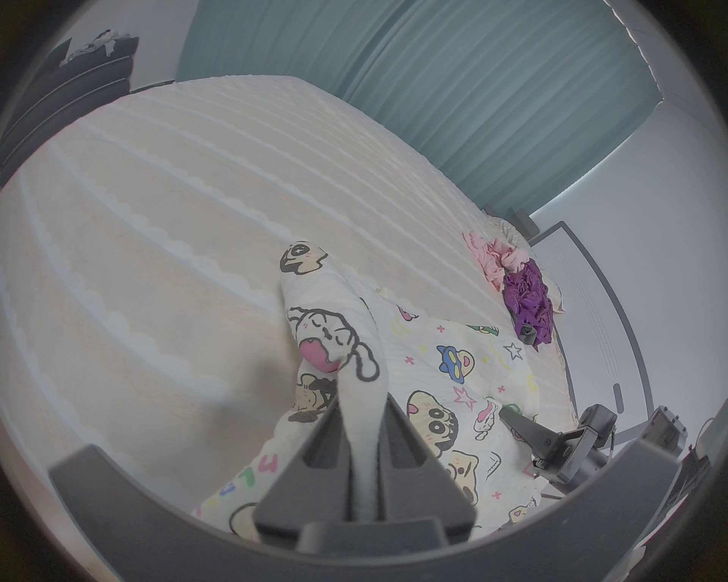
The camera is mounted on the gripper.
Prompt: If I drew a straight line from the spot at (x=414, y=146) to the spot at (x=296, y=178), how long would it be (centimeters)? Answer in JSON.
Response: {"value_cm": 136.6}

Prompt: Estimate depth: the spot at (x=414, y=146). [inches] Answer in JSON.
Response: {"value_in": 46.7}

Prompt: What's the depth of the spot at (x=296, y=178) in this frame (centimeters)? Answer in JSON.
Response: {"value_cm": 24.7}

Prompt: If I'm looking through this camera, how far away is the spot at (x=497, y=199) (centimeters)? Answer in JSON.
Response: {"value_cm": 139.5}

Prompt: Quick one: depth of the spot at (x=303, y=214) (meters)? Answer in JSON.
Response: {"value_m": 0.221}

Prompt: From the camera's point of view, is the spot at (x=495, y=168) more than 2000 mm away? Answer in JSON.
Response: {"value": false}

